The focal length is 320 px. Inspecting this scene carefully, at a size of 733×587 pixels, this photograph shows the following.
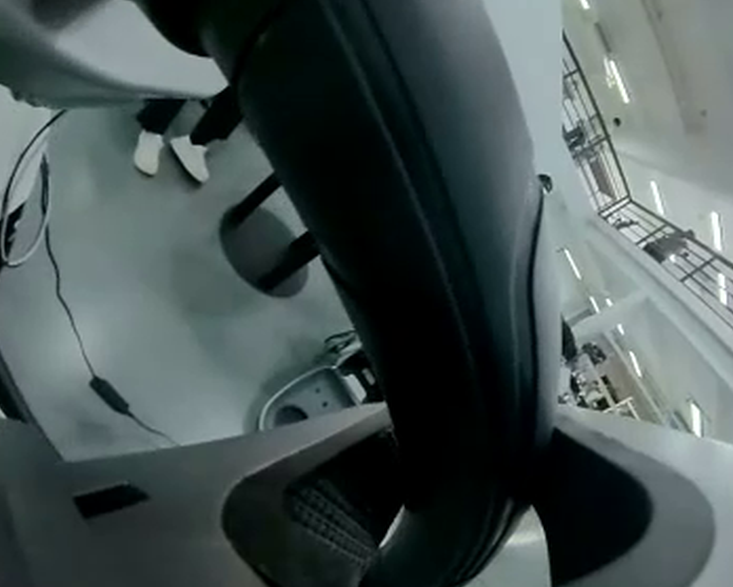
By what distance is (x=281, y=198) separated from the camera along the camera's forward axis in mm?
2179

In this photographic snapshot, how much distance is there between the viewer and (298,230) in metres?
2.172

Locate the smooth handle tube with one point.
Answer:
(397, 190)

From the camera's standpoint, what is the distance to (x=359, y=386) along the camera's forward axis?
156.4 cm

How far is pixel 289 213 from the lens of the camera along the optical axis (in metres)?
2.177

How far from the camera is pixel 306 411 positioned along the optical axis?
1398 millimetres

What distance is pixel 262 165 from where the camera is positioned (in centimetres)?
218.6

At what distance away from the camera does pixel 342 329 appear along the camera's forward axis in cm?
202.7
